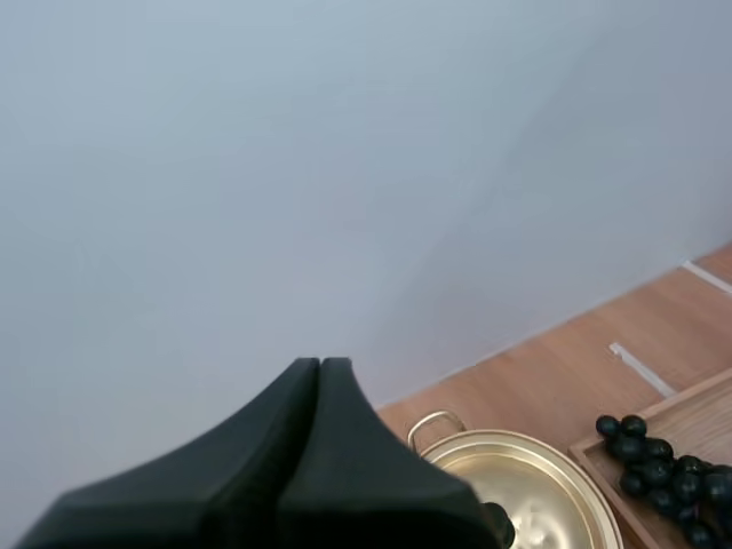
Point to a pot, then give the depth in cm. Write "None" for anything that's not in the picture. (527, 480), 35.1 centimetres
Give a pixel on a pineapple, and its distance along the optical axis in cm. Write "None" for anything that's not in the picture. None
